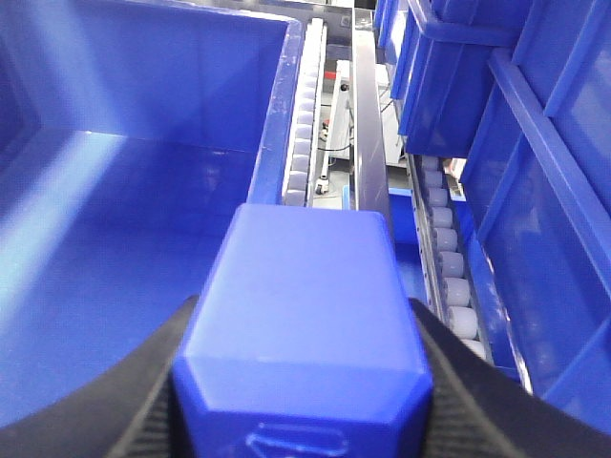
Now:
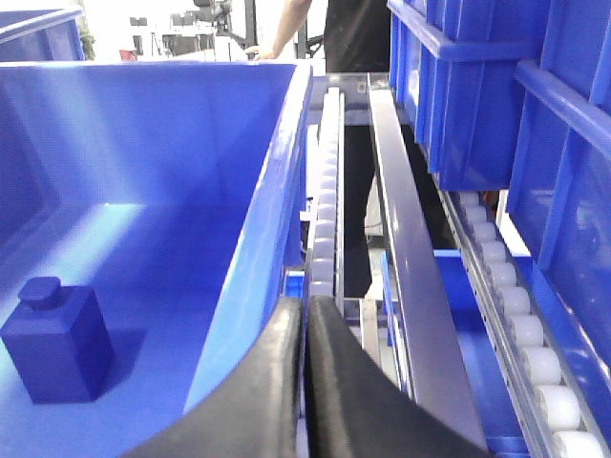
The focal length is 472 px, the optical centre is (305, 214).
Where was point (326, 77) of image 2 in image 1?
[311, 5]
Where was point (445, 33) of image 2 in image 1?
[433, 7]
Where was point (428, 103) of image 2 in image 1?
[407, 63]
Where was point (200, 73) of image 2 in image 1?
[191, 19]
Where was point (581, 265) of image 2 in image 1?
[510, 246]
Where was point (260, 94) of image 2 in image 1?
[249, 47]
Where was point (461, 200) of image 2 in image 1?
[423, 163]
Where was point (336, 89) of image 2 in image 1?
[320, 20]
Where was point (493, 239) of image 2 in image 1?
[444, 204]
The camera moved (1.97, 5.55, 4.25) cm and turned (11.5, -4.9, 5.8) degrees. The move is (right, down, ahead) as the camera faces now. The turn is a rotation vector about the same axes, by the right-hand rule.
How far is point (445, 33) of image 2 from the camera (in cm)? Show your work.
In image 1: (433, 7)
Lens distortion: small
Corrected for the turn = (433, 7) rotated by (-11.5, 4.9, -5.8) degrees = (451, 95)
Disparity in y = 95 - 33 = 62 px
Pixels from centre = 95 - 214 = -119 px
Depth = (focal length * move down - pixels from centre * move ahead) / disparity = (472 * 5.55 - (-119) * 4.25) / 62 = (2619.6 - (-505.75)) / 62 = 3125.35 / 62 = 50.4 cm
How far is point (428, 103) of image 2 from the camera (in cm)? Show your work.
In image 1: (407, 63)
Lens distortion: small
Corrected for the turn = (407, 63) rotated by (-11.5, 4.9, -5.8) degrees = (434, 149)
Disparity in y = 149 - 103 = 46 px
Pixels from centre = 149 - 214 = -65 px
Depth = (focal length * move down - pixels from centre * move ahead) / disparity = (472 * 5.55 - (-65) * 4.25) / 46 = (2619.6 - (-276.25)) / 46 = 2895.85 / 46 = 63.0 cm
